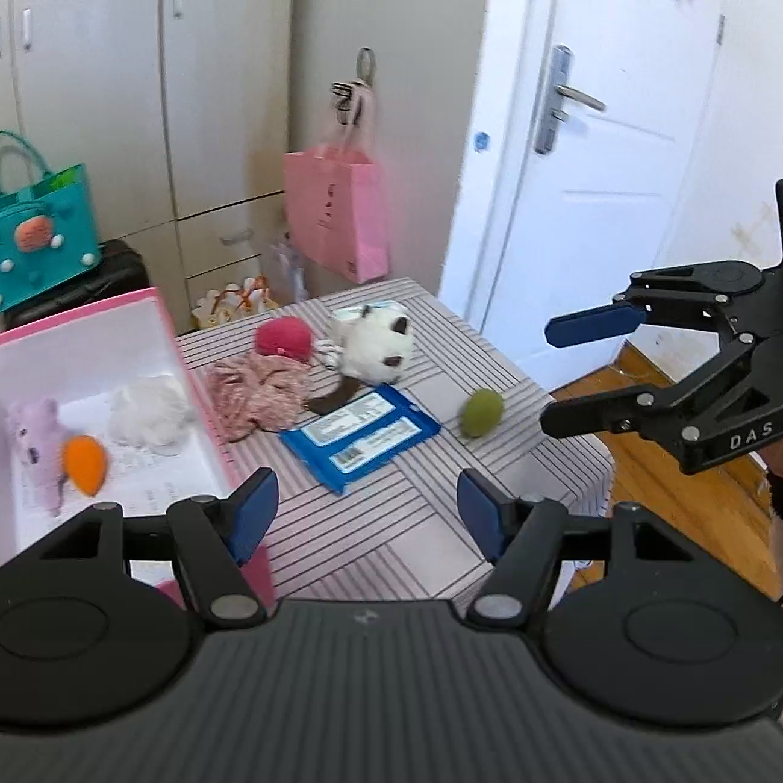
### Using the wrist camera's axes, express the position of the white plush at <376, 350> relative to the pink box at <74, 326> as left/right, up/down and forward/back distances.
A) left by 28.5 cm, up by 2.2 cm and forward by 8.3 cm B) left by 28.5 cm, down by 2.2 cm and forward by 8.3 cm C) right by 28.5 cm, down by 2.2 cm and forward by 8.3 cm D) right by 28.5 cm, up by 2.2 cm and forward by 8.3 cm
C)

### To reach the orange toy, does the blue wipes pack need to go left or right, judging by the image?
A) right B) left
B)

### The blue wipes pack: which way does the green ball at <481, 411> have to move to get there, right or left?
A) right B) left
B)

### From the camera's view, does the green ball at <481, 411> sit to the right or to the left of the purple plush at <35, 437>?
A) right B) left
A)

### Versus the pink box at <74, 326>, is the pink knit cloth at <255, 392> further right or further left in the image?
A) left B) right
B)

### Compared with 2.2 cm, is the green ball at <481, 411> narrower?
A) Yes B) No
B)

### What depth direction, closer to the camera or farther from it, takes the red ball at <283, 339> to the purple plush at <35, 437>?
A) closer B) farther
A)

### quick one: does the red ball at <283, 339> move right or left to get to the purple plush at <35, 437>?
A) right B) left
B)

